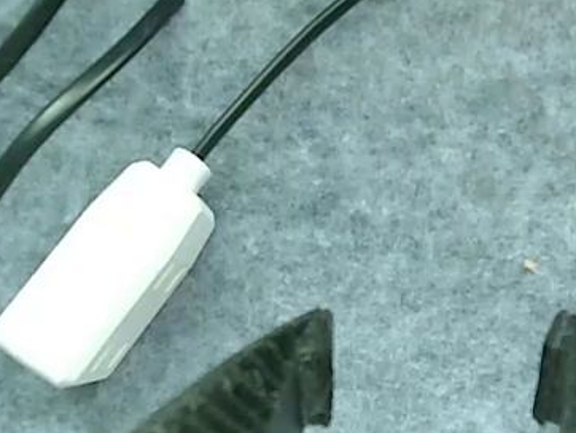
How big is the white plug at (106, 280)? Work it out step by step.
True size ~ 5.6 cm
Edges: (35, 370), (201, 161)
Apparent size = sqrt((201 - 35)**2 + (370 - 161)**2) = 267 px
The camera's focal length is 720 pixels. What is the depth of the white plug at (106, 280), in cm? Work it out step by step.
Distance from the camera = focal length * true size / apparent size = 720 * 5.6 / 267 = 15.1 cm
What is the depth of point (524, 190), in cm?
18.5
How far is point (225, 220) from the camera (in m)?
0.181
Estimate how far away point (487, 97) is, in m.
0.188
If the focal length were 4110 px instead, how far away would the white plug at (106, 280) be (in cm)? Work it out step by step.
Distance from the camera = focal length * true size / apparent size = 4110 * 5.6 / 267 = 86.2 cm
